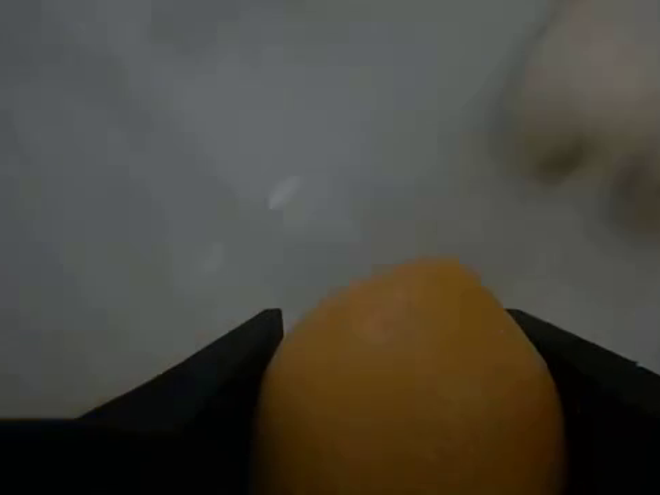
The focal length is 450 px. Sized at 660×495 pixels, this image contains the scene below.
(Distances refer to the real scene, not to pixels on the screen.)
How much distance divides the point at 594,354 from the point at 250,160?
5.54 inches

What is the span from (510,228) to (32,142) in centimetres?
20.0

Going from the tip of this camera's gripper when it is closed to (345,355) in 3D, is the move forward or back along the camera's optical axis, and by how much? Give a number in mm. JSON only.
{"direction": "back", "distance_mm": 35}

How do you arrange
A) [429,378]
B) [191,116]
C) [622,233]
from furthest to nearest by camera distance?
[191,116], [622,233], [429,378]

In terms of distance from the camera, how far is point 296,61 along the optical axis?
0.17 metres

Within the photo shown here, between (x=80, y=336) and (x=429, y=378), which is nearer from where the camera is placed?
(x=429, y=378)

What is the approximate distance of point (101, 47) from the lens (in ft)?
0.61

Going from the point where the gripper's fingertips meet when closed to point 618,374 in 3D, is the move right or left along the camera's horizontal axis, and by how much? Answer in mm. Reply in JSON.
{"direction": "right", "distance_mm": 30}

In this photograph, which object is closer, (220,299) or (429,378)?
(429,378)

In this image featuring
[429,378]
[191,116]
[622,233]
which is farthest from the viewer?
[191,116]

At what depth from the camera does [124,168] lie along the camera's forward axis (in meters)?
0.19

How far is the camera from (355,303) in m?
0.08

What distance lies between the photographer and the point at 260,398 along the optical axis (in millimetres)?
86

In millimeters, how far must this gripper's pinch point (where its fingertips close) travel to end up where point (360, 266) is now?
70

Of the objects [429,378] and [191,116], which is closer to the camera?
[429,378]

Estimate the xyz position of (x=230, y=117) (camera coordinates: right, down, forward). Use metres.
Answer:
(-0.039, -0.052, 0.181)

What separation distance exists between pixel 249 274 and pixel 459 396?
0.13 meters

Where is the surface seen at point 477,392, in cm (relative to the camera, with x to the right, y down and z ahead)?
(2.3, 2.2, 6.8)

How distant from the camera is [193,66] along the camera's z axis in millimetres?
181

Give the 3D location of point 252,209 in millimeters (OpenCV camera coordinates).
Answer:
(-31, -15, 182)

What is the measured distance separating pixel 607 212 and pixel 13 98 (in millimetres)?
244

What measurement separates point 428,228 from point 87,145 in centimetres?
14.4

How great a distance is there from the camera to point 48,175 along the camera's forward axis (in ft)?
0.64

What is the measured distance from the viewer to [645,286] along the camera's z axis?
0.534 ft

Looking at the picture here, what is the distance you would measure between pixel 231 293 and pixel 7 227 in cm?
10.3

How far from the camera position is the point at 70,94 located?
190 mm

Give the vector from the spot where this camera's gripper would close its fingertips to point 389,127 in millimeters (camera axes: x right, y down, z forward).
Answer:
(7, -66, 64)
